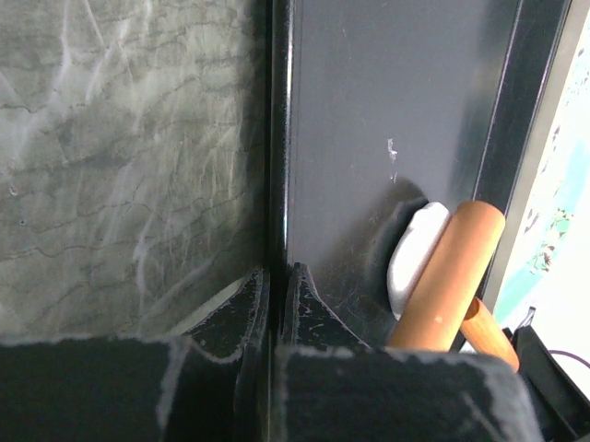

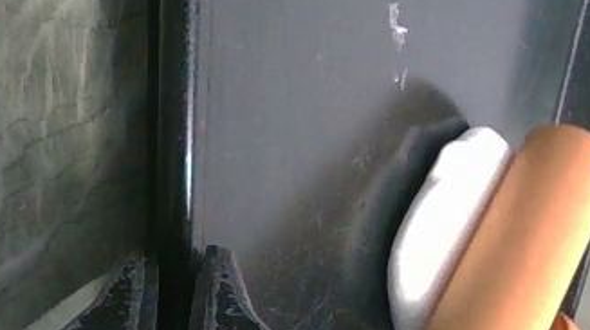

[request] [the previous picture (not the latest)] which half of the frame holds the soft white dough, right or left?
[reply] right
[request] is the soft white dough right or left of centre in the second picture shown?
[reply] right
